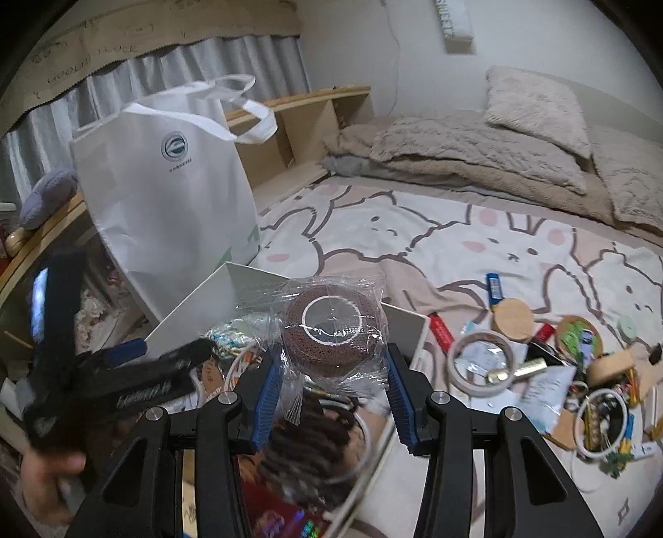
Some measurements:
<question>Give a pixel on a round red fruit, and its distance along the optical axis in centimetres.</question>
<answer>No round red fruit visible.</answer>
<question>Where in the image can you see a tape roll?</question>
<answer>(x=483, y=368)</answer>
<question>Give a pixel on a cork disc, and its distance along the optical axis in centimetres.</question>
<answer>(x=514, y=319), 29 centimeters</answer>
